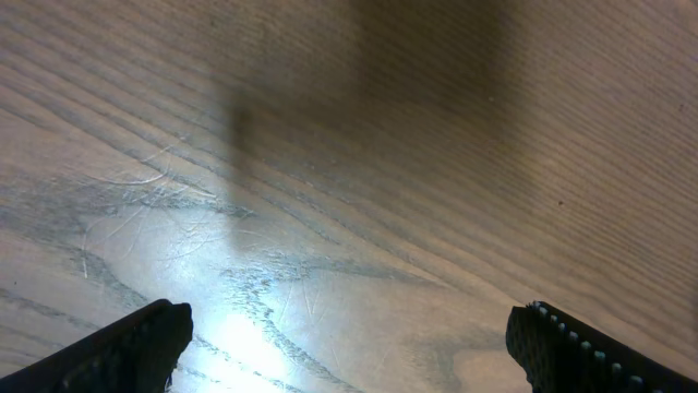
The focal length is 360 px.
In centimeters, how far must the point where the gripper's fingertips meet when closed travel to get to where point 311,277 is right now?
8.3

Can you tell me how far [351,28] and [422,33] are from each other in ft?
0.110

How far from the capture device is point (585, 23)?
0.178 m

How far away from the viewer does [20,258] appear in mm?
152

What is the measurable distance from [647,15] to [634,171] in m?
0.082

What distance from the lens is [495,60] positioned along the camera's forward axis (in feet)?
0.569

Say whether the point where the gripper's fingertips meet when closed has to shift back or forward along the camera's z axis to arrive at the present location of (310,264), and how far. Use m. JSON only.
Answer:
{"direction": "forward", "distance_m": 0.080}

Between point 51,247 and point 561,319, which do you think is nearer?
point 561,319

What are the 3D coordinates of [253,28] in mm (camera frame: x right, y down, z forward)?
(-42, -73, 152)

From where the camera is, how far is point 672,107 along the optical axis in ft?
0.642

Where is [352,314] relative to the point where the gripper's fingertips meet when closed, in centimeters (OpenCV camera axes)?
(0.2, 2.7, 8.8)

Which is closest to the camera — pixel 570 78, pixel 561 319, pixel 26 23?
pixel 561 319

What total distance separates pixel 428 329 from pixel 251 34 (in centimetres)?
17.0

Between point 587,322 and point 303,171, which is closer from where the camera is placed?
point 303,171

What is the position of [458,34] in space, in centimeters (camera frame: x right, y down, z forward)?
(5.1, -7.8, 16.8)

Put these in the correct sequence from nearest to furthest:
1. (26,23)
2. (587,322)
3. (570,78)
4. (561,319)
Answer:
(561,319)
(26,23)
(570,78)
(587,322)

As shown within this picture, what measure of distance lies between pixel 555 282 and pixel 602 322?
0.046 meters

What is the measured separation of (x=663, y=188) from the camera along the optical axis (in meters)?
0.204

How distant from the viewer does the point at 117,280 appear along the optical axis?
0.160m

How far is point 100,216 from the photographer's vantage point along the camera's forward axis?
0.154 meters

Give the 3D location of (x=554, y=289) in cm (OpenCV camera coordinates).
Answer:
(11.7, 5.3, 20.3)

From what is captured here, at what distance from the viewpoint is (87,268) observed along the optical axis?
15.7 cm

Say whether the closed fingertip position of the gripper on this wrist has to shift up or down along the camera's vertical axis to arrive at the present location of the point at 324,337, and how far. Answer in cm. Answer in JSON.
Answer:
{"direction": "down", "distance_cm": 3.9}

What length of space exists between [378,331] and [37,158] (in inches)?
6.88

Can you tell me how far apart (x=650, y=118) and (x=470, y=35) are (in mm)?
117

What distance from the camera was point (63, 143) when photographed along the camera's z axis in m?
0.147
